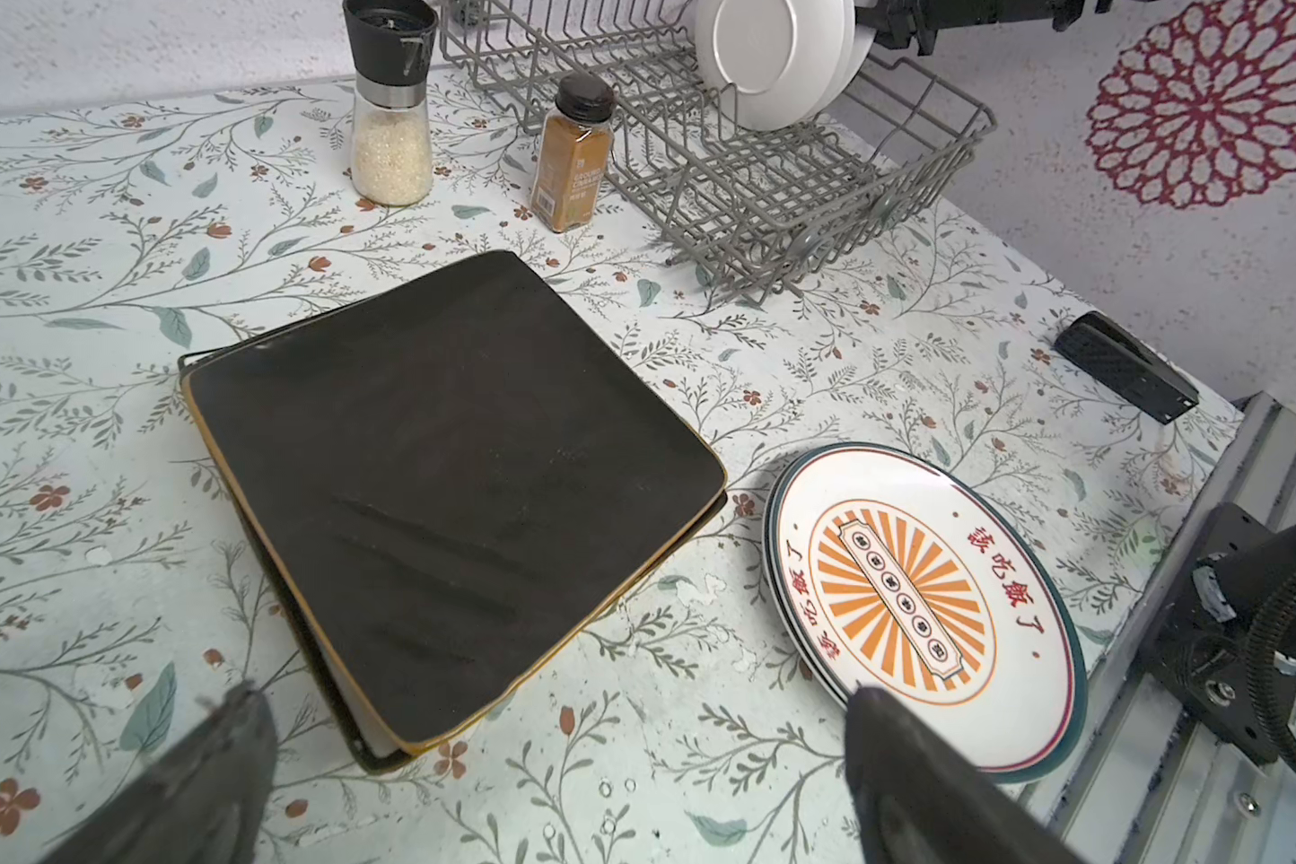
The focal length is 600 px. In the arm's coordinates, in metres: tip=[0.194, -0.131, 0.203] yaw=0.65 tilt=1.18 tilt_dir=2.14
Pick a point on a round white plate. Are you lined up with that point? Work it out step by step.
Round white plate: at (920, 602)
Going straight down, the gripper lands at: (467, 852)
Offset right in the picture ≈ 0.249 m
Offset up in the picture ≈ 0.110 m
Picture right, in the arm's axes = (cos(yaw), sin(yaw)) = (cos(0.65), sin(0.65)) = (0.796, 0.605)
Picture up, in the arm's axes = (-sin(yaw), cos(yaw)) = (-0.605, 0.796)
Move = offset right * picture right + offset up * picture up = 0.249 * (0.796, 0.605) + 0.110 * (-0.605, 0.796) = (0.132, 0.238) m
Target = tip + move = (0.194, -0.131) + (0.132, 0.238) = (0.326, 0.107) m
Distance to move = sqrt(0.132^2 + 0.238^2) = 0.272 m
Lined up (within 0.02 m)? 0.272 >= 0.02, so no
